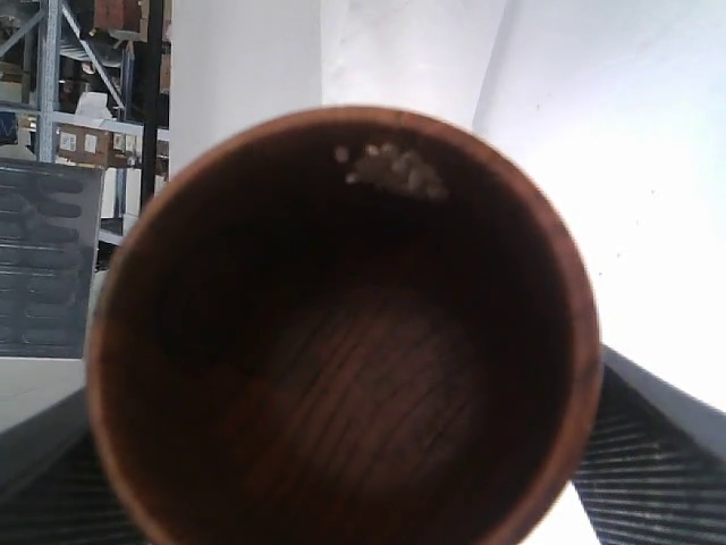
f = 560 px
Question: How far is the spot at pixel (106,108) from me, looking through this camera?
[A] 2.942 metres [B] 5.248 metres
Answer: A

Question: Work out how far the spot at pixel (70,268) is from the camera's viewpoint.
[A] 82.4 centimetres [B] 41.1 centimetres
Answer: A

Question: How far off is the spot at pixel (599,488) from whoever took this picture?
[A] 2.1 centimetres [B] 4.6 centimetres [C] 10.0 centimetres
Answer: C

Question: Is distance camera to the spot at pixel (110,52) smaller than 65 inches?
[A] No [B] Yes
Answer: A

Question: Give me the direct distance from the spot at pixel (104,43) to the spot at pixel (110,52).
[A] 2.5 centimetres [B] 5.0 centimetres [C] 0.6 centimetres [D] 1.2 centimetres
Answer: B

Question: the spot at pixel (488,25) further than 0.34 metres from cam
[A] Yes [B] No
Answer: A

